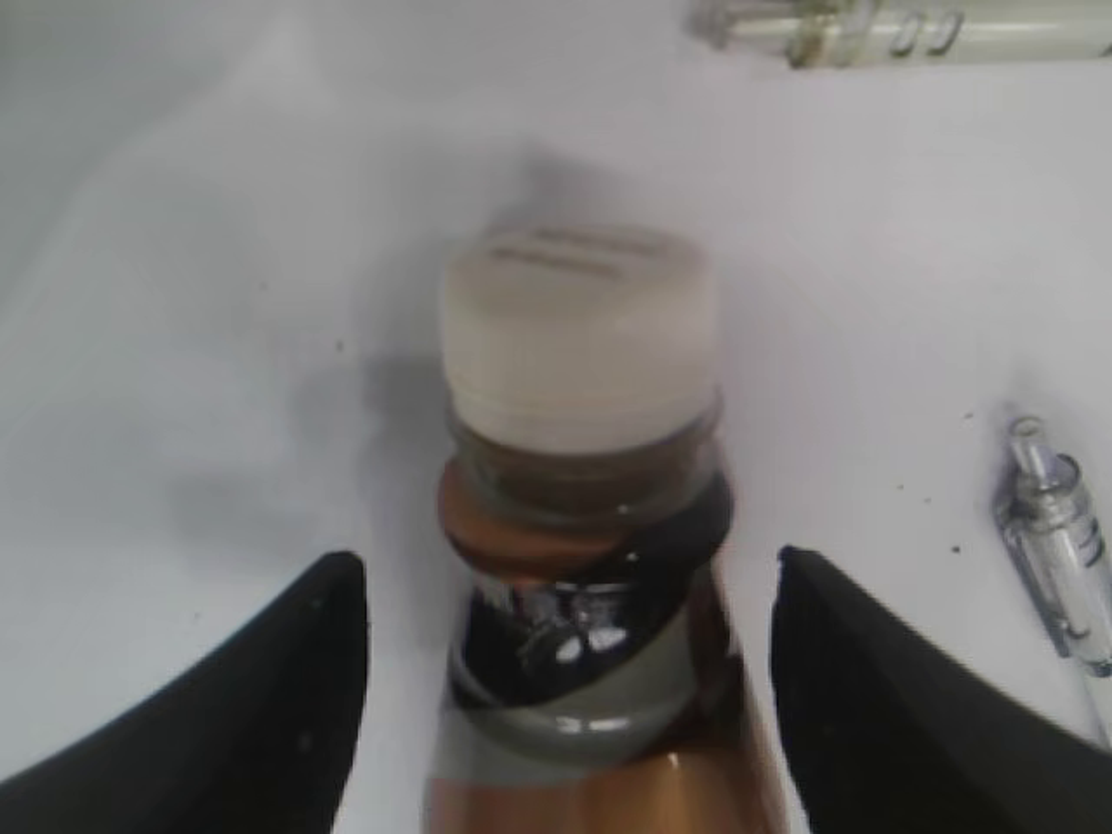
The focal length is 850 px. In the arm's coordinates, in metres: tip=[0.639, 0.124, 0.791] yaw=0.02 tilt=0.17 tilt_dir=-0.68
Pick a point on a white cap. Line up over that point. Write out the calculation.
White cap: pixel (577, 330)
Spot straight below the gripper: (572, 614)
Offset right in the picture: about -0.003 m
Offset up in the picture: about 0.049 m
Picture right, in the arm's axes = (cos(yaw), sin(yaw)) = (cos(0.02), sin(0.02)) = (1.000, 0.020)
Picture up, in the arm's axes = (-sin(yaw), cos(yaw)) = (-0.020, 1.000)
Move = offset right * picture right + offset up * picture up = -0.003 * (1.000, 0.020) + 0.049 * (-0.020, 1.000) = (-0.004, 0.049) m
Goal = tip + move = (0.639, 0.124) + (-0.004, 0.049) = (0.635, 0.173) m
Length of the move = sqrt((-0.004)^2 + 0.049^2) = 0.049 m
Lined up already (within 0.02 m)? 0.049 >= 0.02, so no
